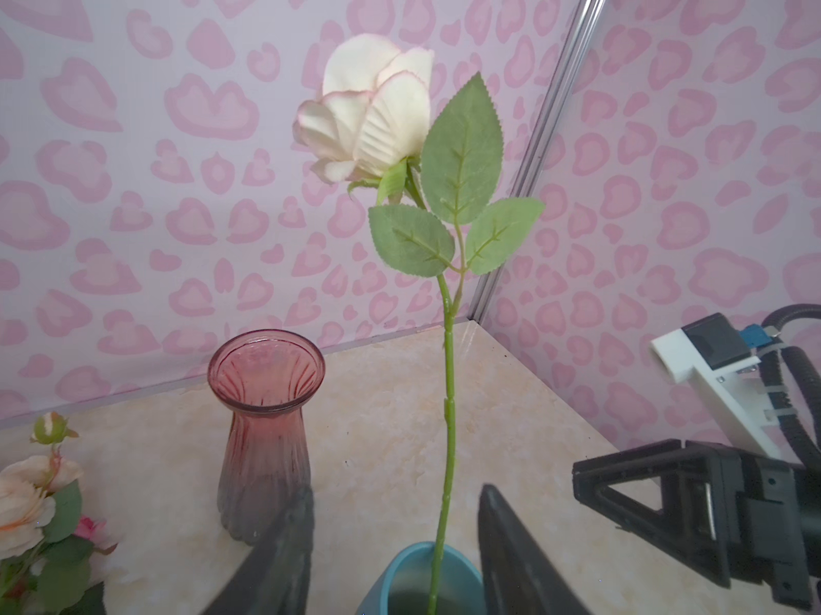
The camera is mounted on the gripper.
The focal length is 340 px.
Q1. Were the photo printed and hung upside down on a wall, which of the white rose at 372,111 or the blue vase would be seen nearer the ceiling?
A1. the blue vase

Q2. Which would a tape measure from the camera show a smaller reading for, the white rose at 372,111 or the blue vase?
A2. the white rose

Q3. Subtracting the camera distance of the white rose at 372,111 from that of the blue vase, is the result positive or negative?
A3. positive

